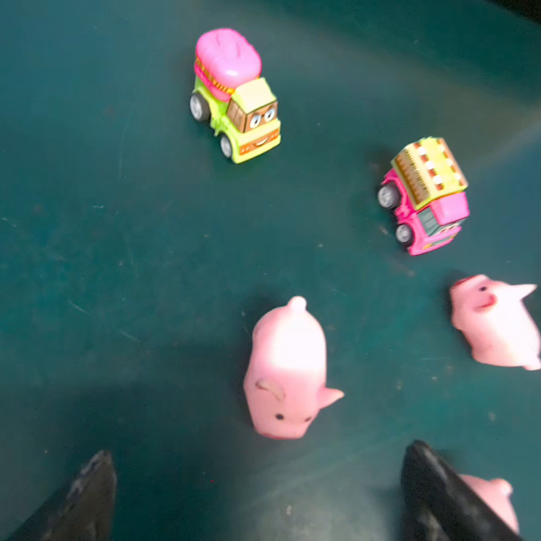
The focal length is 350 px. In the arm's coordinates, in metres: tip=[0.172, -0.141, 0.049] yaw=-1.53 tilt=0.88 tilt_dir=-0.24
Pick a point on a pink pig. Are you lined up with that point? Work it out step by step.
Pink pig: pixel (285, 388)
Where the gripper would land if lowered straight down: (214, 449)
Error right in the image ≈ 0.018 m
Error up in the image ≈ 0.019 m
Image right, in the arm's axes = (cos(yaw), sin(yaw)) = (cos(-1.53), sin(-1.53)) = (0.041, -0.999)
Image up, in the arm's axes = (-sin(yaw), cos(yaw)) = (0.999, 0.041)
Move = error right × image right + error up × image up = 0.018 × (0.041, -0.999) + 0.019 × (0.999, 0.041) = (0.020, -0.017) m
New position = tip + move = (0.172, -0.141) + (0.020, -0.017) = (0.192, -0.158) m
Distance to move = √(0.020² + (-0.017)²) = 0.026 m
Lined up (within 0.02 m)? 0.026 ≥ 0.02, so no
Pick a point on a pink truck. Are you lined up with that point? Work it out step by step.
Pink truck: pixel (424, 185)
Where the gripper would land if lowered straight down: (214, 449)
Error right in the image ≈ 0.094 m
Error up in the image ≈ 0.108 m
Image right, in the arm's axes = (cos(yaw), sin(yaw)) = (cos(-1.53), sin(-1.53)) = (0.041, -0.999)
Image up, in the arm's axes = (-sin(yaw), cos(yaw)) = (0.999, 0.041)
Move = error right × image right + error up × image up = 0.094 × (0.041, -0.999) + 0.108 × (0.999, 0.041) = (0.112, -0.089) m
New position = tip + move = (0.172, -0.141) + (0.112, -0.089) = (0.284, -0.230) m
Distance to move = √(0.112² + (-0.089)²) = 0.143 m
Lined up (within 0.02 m)? 0.143 ≥ 0.02, so no
